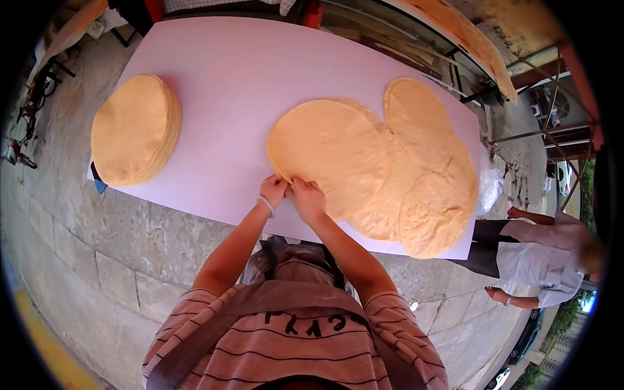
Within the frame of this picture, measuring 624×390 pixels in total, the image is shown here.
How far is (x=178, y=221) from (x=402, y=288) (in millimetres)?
1935

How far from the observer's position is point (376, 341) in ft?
0.647

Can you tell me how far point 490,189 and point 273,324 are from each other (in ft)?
5.113

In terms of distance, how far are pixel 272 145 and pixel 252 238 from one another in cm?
26.9

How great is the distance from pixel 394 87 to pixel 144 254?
1.855 metres

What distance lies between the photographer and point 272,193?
1.561 ft

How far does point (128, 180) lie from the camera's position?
41.1 centimetres

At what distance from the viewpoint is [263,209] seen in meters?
0.457

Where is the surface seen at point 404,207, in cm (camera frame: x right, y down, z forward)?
(34.8, 3.9, 63.9)

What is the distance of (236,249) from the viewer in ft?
1.260

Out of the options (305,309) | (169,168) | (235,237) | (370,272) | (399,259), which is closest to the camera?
(305,309)

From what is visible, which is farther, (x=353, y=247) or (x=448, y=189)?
(x=448, y=189)

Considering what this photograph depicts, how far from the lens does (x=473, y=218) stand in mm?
722

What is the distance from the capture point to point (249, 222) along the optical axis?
432mm

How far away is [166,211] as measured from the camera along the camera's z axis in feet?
3.842

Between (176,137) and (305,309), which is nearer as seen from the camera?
(305,309)

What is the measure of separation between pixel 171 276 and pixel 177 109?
47.95 inches

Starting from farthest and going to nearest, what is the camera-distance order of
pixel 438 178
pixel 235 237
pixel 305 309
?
pixel 438 178, pixel 235 237, pixel 305 309

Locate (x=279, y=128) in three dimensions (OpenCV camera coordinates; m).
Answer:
(-0.073, -0.197, 0.554)

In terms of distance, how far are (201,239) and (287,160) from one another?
96.5 centimetres

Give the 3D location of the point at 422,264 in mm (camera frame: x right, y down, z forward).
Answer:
(1028, 590, 1456)

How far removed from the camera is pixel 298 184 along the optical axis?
0.491 meters

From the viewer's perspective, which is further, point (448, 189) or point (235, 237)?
point (448, 189)
